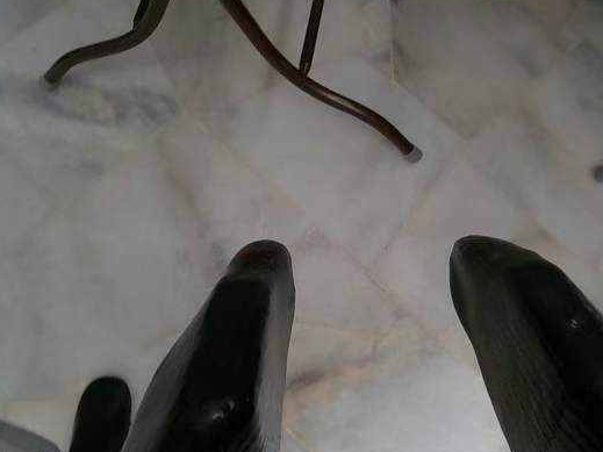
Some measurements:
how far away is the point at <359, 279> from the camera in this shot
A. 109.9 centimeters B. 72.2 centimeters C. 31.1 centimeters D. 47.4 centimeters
B

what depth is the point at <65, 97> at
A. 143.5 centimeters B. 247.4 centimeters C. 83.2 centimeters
C

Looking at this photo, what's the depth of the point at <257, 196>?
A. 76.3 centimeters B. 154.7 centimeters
A

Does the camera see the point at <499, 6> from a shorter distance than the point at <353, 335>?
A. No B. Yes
A

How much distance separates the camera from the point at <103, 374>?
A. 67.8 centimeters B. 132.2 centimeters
A

